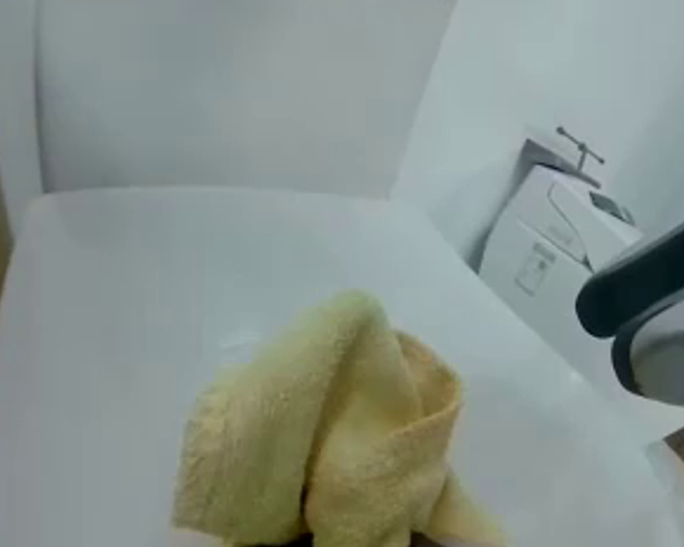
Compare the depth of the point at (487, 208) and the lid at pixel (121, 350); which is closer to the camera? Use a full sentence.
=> Checking the point at (487, 208) against the lid at pixel (121, 350), the one with less depth is the lid at pixel (121, 350).
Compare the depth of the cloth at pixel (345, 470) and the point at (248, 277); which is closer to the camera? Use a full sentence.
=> Checking the cloth at pixel (345, 470) against the point at (248, 277), the one with less depth is the cloth at pixel (345, 470).
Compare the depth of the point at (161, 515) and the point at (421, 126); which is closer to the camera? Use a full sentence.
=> Checking the point at (161, 515) against the point at (421, 126), the one with less depth is the point at (161, 515).
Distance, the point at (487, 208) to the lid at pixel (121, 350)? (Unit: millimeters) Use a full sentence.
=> The distance from the point at (487, 208) to the lid at pixel (121, 350) is 893 millimetres.
